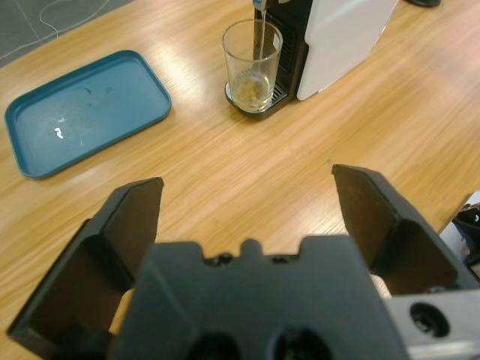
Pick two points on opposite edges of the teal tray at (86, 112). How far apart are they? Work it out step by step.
Actual span ≈ 24.3 cm
Edges: (12, 147), (156, 75)
Apparent span = √((156 - 12)² + (147 - 75)²) = 161 px
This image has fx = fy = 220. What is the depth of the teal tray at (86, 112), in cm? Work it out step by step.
Distance from the camera = focal length · actual span / apparent span = 220 · 24.3 / 161 = 33.2 cm
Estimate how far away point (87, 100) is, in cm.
36.2
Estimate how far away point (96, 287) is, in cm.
7.4
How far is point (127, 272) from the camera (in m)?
0.08
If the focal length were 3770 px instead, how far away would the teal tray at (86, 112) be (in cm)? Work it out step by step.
Distance from the camera = focal length · actual span / apparent span = 3770 · 24.3 / 161 = 569.0 cm
